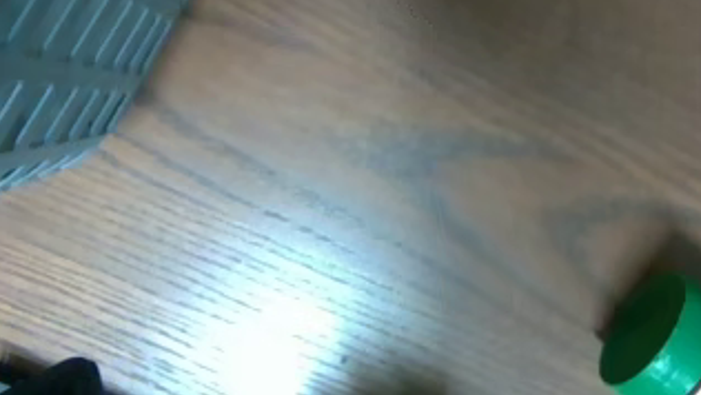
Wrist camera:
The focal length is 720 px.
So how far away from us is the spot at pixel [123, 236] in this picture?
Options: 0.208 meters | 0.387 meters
0.387 meters
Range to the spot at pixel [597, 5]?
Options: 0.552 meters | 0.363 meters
0.363 meters
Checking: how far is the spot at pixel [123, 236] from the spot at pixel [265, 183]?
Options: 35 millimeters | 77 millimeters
77 millimeters
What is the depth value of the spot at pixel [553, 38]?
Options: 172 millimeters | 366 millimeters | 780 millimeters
366 millimeters
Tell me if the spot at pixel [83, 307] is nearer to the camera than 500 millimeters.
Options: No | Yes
Yes
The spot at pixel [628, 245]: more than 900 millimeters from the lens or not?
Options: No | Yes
No
